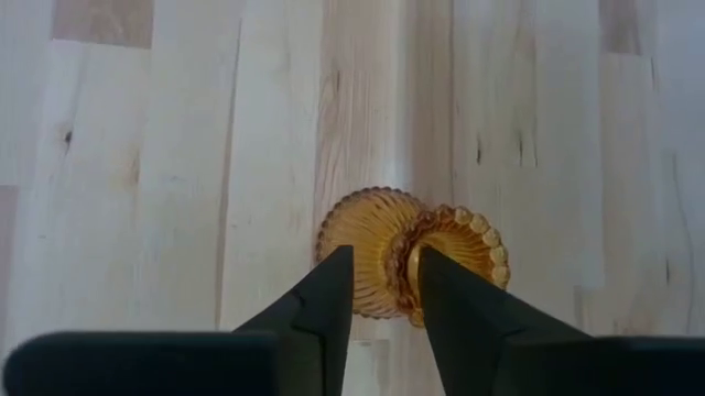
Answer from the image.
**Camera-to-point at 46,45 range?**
The point at 46,45 sits about 17.0 centimetres away.

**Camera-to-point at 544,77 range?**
The point at 544,77 sits about 20.7 centimetres away.

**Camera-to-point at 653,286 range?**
The point at 653,286 sits about 20.7 centimetres away.

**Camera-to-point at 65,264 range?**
The point at 65,264 sits about 16.4 centimetres away.

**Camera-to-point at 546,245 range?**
The point at 546,245 sits about 19.9 centimetres away.

